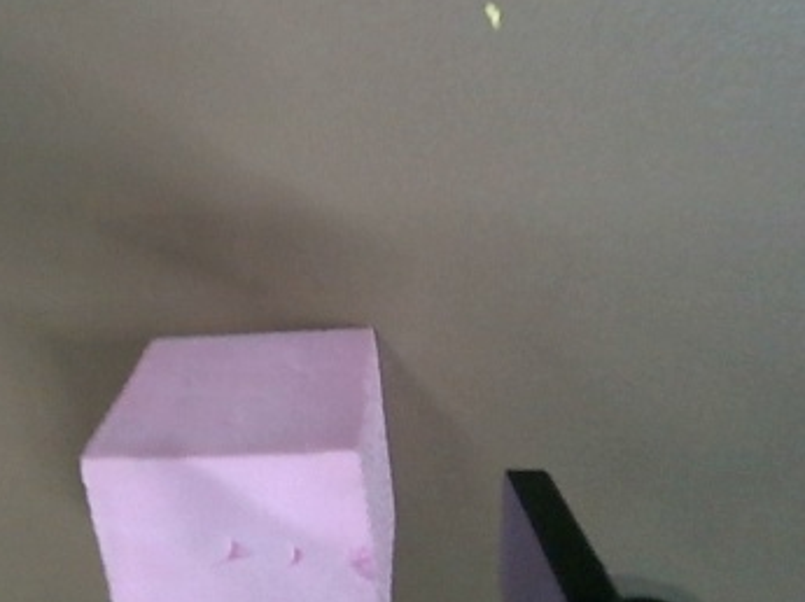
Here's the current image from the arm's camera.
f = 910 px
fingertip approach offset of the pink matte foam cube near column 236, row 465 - 12 mm
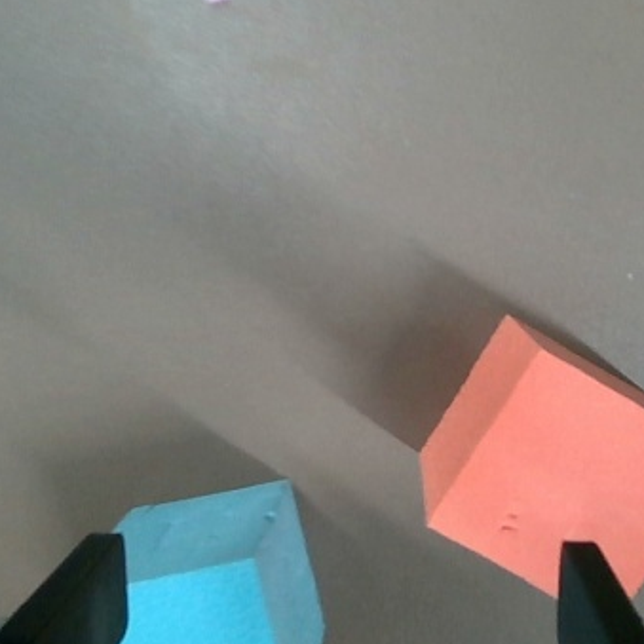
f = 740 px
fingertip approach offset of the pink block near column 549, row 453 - 37 mm
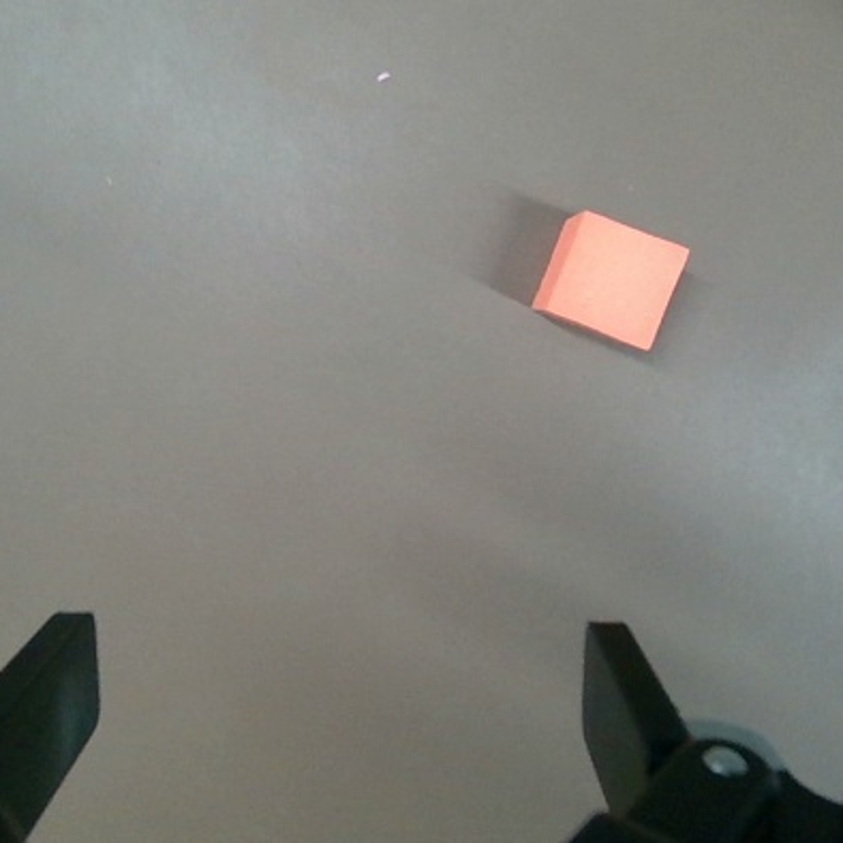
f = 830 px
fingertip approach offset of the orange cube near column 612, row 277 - 297 mm
